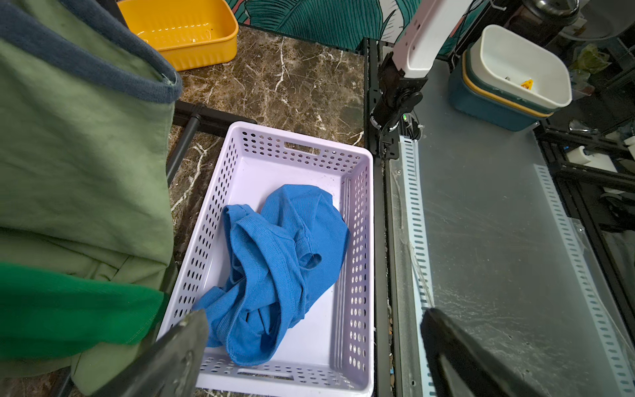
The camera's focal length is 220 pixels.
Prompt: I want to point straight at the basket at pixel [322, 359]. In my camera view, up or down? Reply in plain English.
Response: Go down.

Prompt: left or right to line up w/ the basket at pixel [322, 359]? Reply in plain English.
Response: Easy: right.

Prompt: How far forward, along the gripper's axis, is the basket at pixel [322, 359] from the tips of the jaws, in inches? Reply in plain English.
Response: Approx. 5.2 inches.

